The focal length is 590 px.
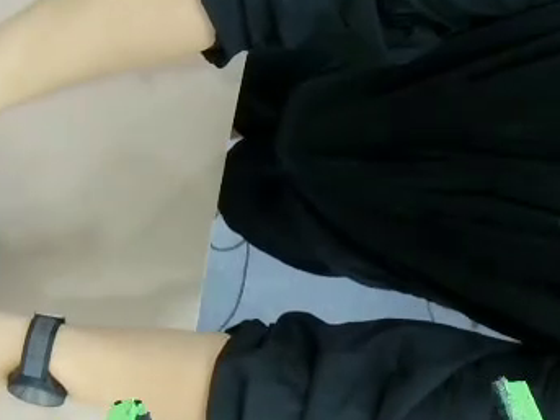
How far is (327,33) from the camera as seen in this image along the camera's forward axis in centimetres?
36.9

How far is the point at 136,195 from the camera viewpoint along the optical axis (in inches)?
21.58

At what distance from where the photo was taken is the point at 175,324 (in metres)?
0.584

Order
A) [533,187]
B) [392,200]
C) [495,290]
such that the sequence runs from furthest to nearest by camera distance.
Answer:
[392,200] > [495,290] > [533,187]

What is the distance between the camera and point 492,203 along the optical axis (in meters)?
0.438

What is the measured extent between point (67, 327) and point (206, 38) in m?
0.211

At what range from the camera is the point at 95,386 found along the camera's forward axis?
37.3 cm

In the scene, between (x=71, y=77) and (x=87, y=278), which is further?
(x=87, y=278)

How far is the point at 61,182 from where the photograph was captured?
0.504m

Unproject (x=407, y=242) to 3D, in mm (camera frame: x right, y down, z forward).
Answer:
(111, 28, 511)

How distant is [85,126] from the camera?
51.3 centimetres

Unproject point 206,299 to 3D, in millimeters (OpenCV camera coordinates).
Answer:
(-203, 244, 1617)

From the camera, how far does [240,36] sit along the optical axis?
1.209 feet

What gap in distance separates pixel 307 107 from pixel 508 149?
224 mm

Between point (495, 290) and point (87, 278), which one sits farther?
point (87, 278)

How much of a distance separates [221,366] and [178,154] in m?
0.253

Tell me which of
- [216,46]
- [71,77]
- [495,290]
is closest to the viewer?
[71,77]

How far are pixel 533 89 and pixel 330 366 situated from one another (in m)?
0.243

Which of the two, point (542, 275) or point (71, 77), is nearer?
point (71, 77)

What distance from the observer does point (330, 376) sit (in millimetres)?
376

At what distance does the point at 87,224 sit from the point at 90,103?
10.9 centimetres

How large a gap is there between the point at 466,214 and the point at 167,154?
11.11 inches

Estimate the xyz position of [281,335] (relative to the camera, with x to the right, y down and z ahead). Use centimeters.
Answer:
(0.1, 8.6, 40.3)
